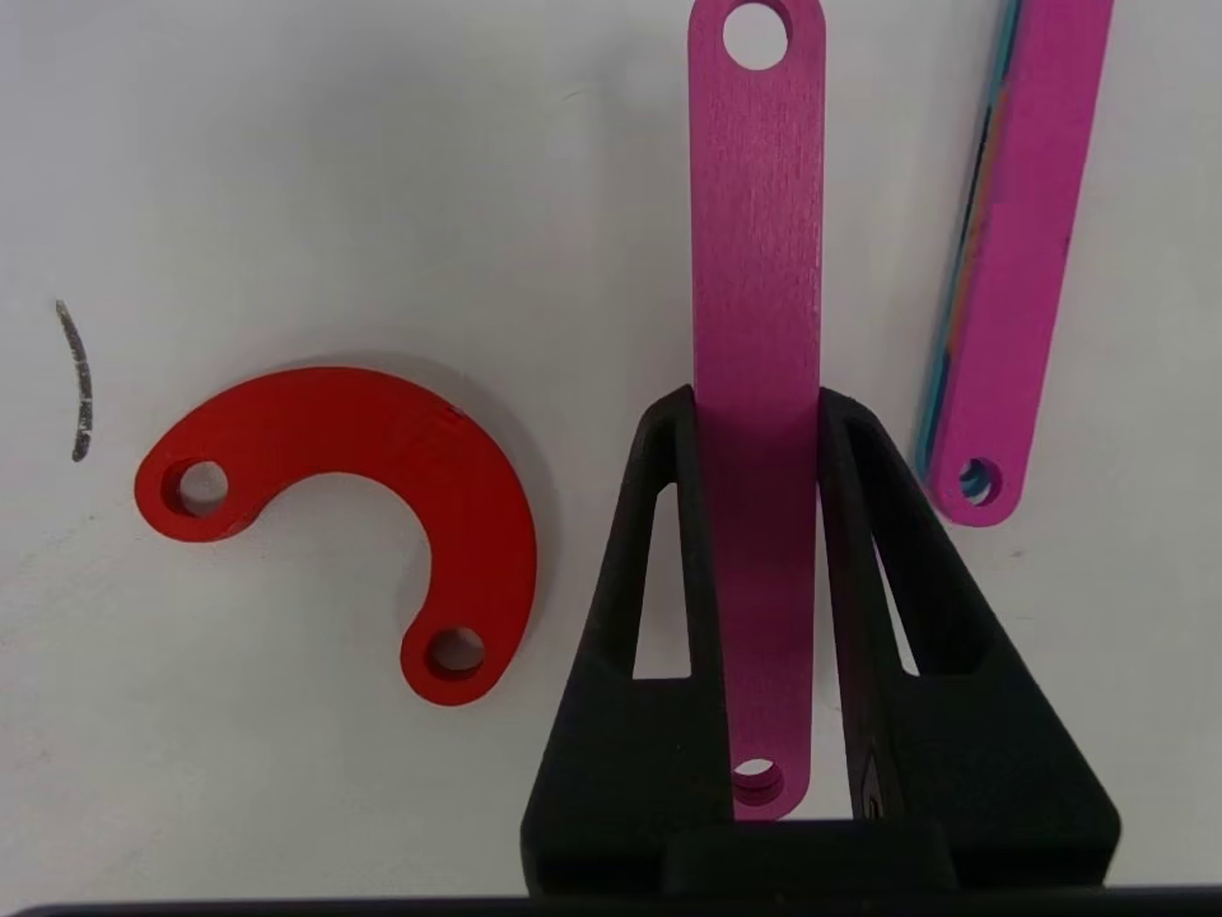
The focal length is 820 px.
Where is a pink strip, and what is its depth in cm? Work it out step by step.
Location: (758, 254)
Edge pixels: (696, 409), (816, 409)
Size in pixels = 816 - 696 = 120 px
True size ~ 1.7 cm
Depth = focal length * true size / size in pixels = 820 * 1.7 / 120 = 11.6 cm
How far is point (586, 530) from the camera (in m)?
0.15
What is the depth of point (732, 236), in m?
0.11
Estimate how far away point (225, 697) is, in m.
0.14
